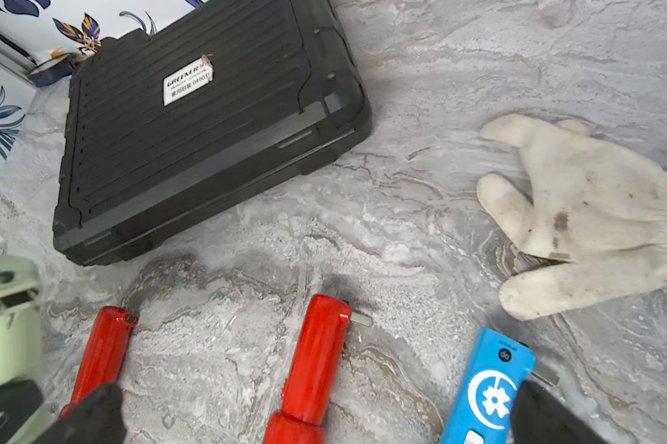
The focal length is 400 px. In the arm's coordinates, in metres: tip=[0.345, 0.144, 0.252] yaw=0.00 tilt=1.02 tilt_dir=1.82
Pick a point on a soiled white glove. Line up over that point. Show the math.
Soiled white glove: at (612, 215)
Spot straight below the gripper: (445, 415)
Error right in the image ≈ 0.136 m
Error up in the image ≈ 0.118 m
Image right, in the arm's axes = (cos(yaw), sin(yaw)) = (cos(0.00), sin(0.00)) = (1.000, 0.000)
Image up, in the arm's axes = (-sin(yaw), cos(yaw)) = (0.000, 1.000)
Move = error right × image right + error up × image up = 0.136 × (1.000, 0.000) + 0.118 × (0.000, 1.000) = (0.136, 0.118) m
New position = tip + move = (0.345, 0.144) + (0.136, 0.118) = (0.481, 0.262) m
Distance to move = √(0.136² + 0.118²) = 0.180 m
Lined up before moving (within 0.02 m)? 0.180 ≥ 0.02, so no
